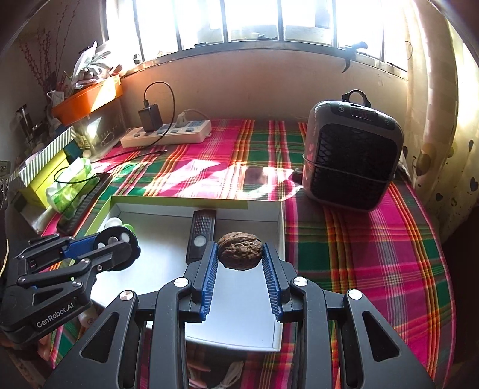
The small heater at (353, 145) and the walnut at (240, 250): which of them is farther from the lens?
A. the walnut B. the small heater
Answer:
B.
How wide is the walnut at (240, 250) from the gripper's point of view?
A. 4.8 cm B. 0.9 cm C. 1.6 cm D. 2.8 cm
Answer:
D.
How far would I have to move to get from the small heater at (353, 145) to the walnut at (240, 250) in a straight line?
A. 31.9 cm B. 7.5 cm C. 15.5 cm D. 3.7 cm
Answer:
C.
